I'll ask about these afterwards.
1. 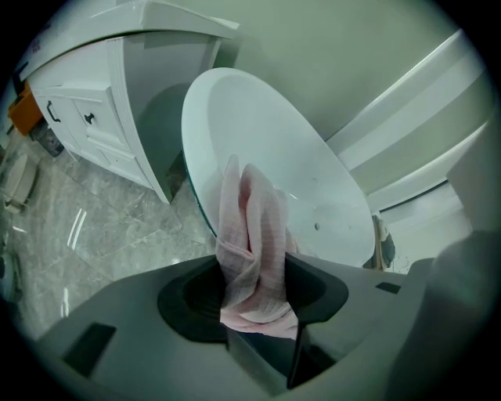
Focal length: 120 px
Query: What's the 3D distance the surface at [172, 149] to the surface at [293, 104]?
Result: About 29.5 in.
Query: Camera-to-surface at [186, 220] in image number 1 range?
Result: About 26.9 in.
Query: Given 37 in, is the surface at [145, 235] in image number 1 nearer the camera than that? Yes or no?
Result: Yes.
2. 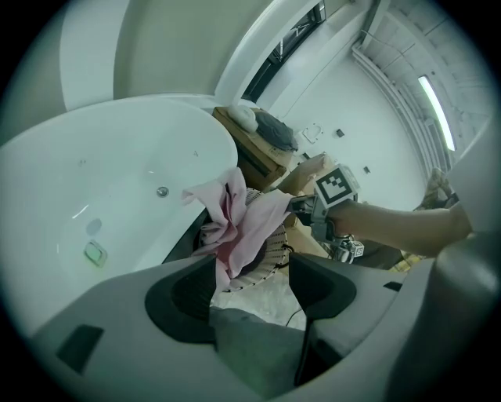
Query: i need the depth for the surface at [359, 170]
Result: About 94.8 in.
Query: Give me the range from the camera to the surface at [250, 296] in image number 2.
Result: About 26.1 in.
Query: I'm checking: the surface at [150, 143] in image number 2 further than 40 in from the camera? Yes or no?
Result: No.
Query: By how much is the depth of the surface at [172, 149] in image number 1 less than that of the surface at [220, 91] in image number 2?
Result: 12.0 in.
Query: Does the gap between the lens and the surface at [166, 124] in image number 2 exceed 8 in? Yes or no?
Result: Yes.
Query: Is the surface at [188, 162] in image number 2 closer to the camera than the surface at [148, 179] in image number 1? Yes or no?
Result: No.
